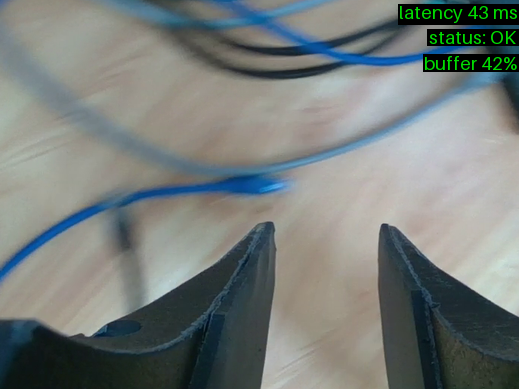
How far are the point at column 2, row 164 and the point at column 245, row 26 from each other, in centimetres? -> approximately 17.8 centimeters
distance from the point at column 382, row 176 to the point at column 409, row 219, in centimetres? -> approximately 3.9 centimeters
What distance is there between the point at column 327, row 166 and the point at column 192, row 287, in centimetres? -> approximately 26.0 centimeters
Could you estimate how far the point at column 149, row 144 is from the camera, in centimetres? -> approximately 33.6 centimeters
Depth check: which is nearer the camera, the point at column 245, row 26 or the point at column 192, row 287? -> the point at column 192, row 287
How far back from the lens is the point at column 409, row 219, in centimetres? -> approximately 35.3 centimeters
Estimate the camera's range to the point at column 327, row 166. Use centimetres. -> approximately 34.5 centimeters
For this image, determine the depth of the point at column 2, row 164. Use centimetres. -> approximately 33.1 centimeters
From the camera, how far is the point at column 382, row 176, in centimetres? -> approximately 34.9 centimeters
